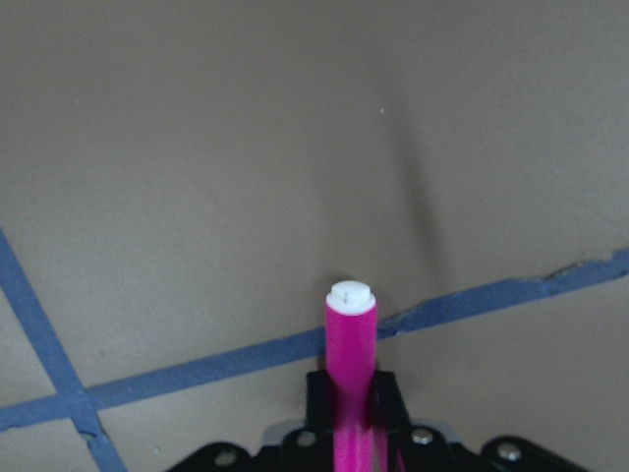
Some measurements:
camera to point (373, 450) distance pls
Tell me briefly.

Looking through the camera, point (373, 450) is about 15.5 centimeters away.

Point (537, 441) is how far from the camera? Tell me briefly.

The z-distance from the camera to point (537, 441) is 16.7 centimeters.

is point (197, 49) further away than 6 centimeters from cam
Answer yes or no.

yes

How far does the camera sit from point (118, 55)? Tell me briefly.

From the viewpoint of this photo, point (118, 55) is 12.9 centimeters away.

